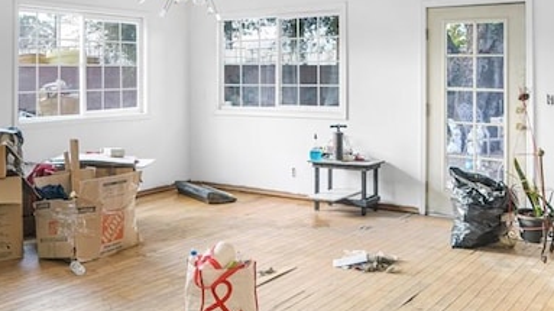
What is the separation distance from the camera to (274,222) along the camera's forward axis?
20.0 feet

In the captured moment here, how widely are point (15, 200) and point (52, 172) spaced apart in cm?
61

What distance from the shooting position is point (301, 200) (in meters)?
7.19

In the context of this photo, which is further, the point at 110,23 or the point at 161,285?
the point at 110,23

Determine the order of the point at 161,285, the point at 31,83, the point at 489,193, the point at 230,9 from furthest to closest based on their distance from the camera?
the point at 230,9 > the point at 31,83 > the point at 489,193 > the point at 161,285

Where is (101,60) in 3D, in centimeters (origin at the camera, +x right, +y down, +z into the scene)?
(-198, -108, 706)

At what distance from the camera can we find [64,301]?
379cm

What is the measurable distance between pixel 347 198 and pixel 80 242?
285cm

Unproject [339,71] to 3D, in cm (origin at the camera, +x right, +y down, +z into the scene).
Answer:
(67, -91, 690)

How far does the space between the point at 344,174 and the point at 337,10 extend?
1767 mm

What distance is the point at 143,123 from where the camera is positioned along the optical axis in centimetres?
746

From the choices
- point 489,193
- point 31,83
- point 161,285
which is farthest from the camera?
point 31,83

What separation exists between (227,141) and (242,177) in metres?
0.48

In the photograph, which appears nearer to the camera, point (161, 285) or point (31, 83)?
point (161, 285)

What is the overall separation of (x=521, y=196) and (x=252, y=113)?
313cm

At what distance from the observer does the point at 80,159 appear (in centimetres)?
539

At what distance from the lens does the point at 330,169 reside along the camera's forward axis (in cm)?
688

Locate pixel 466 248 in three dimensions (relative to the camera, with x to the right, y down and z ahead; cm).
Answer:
(152, 74, 516)

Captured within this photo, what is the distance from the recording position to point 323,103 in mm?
7093

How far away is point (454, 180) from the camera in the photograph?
5.34 metres

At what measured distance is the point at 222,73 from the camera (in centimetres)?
780

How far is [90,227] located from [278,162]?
3132mm

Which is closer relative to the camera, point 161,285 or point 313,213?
point 161,285
